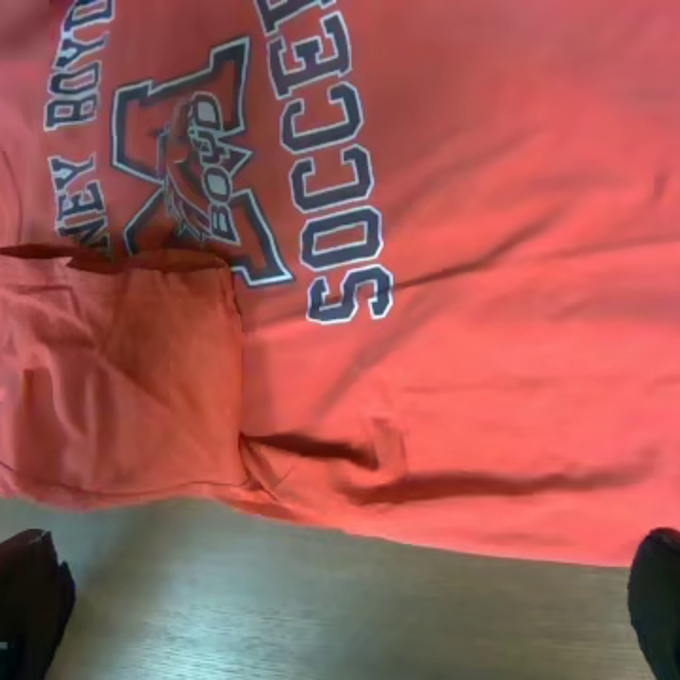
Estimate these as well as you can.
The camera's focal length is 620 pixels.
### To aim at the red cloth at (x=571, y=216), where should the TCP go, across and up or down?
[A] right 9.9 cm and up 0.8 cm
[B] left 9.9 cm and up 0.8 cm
A

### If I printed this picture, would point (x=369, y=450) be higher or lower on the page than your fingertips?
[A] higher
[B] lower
A

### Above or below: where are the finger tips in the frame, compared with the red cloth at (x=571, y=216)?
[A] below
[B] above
A

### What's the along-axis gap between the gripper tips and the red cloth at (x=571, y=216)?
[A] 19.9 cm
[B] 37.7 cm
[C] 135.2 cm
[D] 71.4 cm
A

